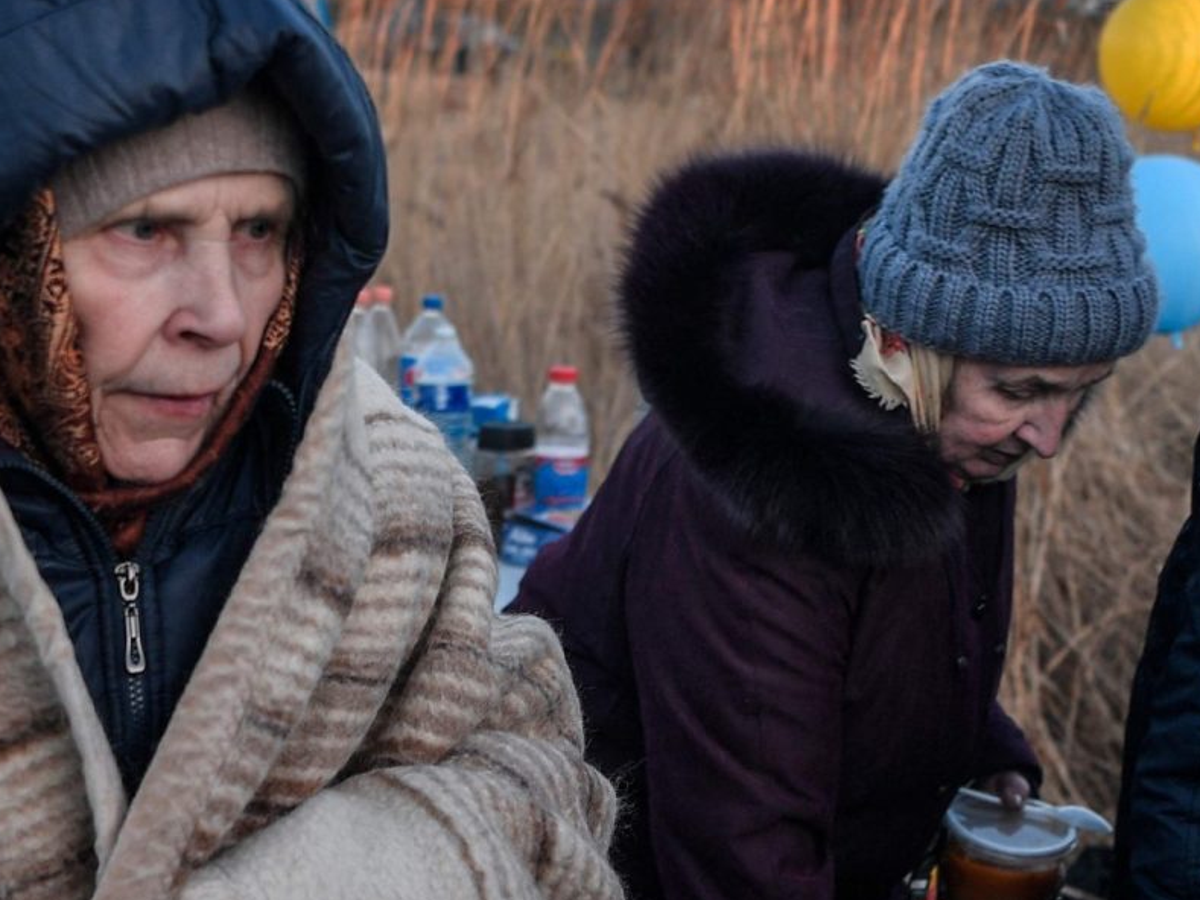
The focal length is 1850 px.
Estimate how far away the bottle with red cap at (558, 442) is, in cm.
410.2
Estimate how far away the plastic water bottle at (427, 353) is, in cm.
471.9
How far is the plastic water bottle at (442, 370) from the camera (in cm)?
423.4
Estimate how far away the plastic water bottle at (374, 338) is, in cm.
477.7
